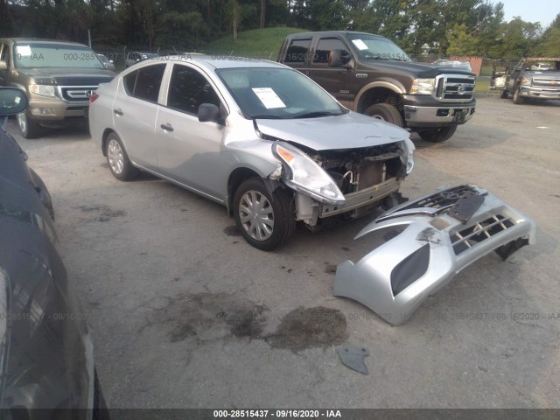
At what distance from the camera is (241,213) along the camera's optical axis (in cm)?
404

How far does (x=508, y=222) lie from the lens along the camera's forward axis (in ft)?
11.6

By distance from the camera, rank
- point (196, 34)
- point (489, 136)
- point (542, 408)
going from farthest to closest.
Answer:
point (196, 34), point (489, 136), point (542, 408)

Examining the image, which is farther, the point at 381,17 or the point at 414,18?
the point at 381,17

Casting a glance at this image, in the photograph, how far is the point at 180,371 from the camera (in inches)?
99.0

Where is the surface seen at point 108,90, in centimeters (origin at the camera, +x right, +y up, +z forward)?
(-243, 169, 575)

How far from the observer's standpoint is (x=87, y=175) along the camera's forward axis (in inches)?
243

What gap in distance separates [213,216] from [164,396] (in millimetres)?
2629

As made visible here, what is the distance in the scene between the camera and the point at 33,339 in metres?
1.24

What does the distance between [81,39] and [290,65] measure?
29.6 metres

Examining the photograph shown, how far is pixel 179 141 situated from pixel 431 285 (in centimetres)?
305

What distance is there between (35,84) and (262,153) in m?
6.38

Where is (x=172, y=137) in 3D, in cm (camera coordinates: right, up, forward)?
(-121, 81, 459)

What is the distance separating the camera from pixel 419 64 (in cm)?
806

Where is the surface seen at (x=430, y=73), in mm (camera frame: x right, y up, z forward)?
(2745, 2505, 7441)

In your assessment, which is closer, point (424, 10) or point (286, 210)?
point (286, 210)

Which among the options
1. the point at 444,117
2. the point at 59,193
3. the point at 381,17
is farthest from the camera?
the point at 381,17

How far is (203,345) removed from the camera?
2.73 m

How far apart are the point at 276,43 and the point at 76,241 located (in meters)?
41.5

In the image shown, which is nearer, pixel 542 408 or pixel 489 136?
pixel 542 408

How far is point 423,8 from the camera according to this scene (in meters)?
48.2

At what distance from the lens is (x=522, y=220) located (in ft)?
11.5

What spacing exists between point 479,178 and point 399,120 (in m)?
1.83
